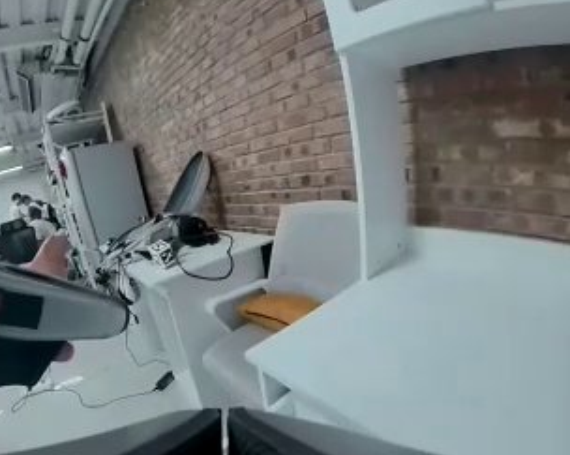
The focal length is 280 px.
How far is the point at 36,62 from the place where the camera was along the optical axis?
2.280 meters

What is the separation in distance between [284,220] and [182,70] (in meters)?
1.077

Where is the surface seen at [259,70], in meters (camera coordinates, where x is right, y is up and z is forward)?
(-0.083, 0.646, 1.124)

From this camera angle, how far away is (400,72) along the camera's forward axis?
2.548ft

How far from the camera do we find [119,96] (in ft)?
7.344

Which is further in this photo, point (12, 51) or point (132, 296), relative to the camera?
point (12, 51)

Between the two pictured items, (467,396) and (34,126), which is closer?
(467,396)

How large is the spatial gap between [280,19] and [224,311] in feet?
3.714

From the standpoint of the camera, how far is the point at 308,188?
3.673 ft

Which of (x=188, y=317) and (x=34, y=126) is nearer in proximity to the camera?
(x=188, y=317)

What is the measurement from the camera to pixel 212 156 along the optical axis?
4.898 feet

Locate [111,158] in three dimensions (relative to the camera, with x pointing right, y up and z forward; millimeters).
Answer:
(-1353, 600, 2014)

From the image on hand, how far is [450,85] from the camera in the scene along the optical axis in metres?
0.700

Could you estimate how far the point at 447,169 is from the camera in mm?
766

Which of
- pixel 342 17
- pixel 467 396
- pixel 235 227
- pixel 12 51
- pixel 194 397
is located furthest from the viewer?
pixel 12 51

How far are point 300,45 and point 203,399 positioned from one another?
144.6cm

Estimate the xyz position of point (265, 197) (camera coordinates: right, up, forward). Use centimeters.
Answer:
(-8.6, 13.6, 129.8)

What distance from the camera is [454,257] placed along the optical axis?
0.697m

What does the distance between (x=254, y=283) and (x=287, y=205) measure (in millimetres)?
353

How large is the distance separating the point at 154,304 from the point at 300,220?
72.3cm

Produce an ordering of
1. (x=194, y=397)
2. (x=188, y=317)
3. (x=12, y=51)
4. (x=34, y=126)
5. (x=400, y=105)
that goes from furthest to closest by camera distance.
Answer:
(x=34, y=126)
(x=12, y=51)
(x=194, y=397)
(x=188, y=317)
(x=400, y=105)

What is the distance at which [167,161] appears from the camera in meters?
1.884

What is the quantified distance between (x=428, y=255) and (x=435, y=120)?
359 millimetres
